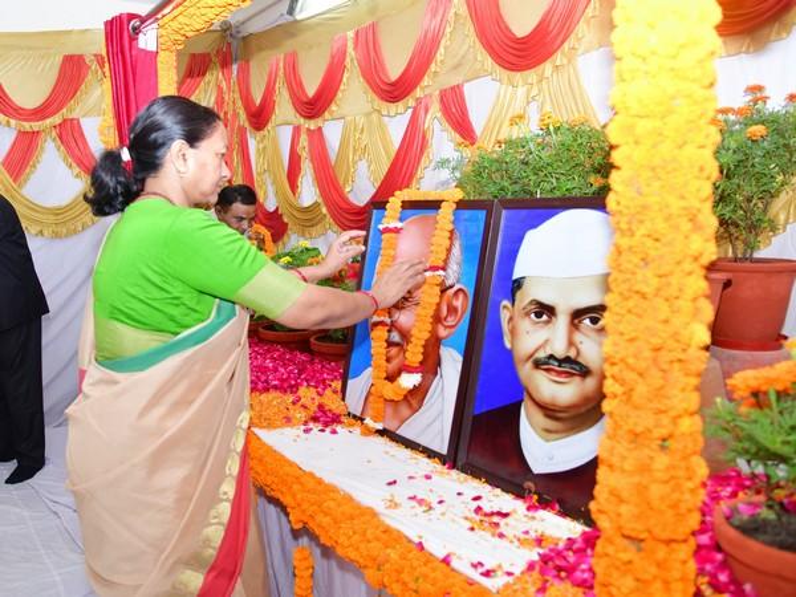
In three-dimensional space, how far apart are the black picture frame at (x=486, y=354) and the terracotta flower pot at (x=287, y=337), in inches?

56.6 inches.

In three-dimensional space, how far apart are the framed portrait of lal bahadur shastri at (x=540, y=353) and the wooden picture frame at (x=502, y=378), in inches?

5.8 inches.

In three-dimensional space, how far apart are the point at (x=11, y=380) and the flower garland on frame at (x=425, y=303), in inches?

101.1 inches.

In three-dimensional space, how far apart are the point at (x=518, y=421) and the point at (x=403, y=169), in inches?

79.9 inches.

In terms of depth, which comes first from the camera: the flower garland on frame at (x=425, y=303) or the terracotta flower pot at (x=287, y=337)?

The flower garland on frame.

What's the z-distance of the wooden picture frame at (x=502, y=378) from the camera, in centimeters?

227.6 centimeters.

